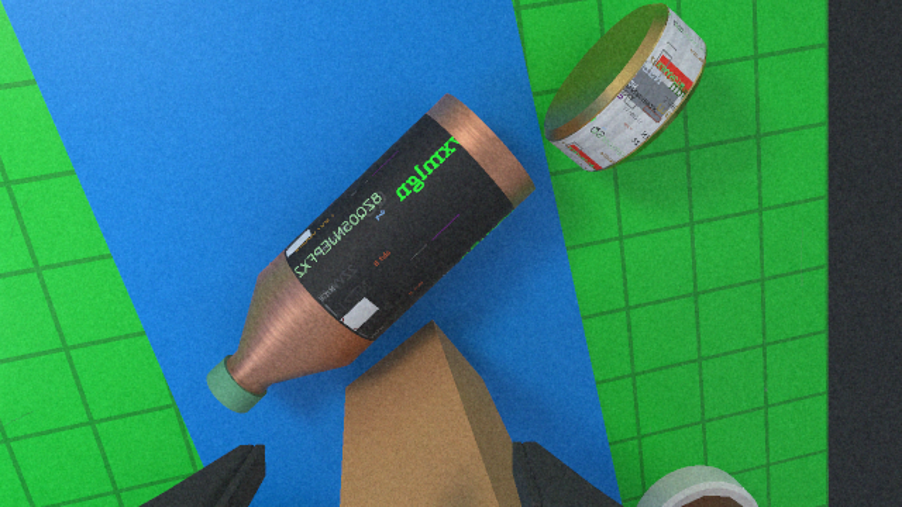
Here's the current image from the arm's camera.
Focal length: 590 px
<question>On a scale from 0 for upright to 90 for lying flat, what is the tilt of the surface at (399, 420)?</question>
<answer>0 degrees</answer>
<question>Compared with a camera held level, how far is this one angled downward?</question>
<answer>74 degrees</answer>
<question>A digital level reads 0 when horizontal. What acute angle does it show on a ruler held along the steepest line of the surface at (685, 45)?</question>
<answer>35 degrees</answer>
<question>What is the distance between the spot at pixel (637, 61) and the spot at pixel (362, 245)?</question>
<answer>5.9 inches</answer>
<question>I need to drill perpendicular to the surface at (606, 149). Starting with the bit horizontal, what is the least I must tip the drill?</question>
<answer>38 degrees</answer>
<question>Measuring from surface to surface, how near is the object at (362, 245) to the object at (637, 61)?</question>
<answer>0.9 inches</answer>
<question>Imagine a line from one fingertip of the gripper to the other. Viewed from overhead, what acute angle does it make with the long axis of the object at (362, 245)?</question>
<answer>43 degrees</answer>
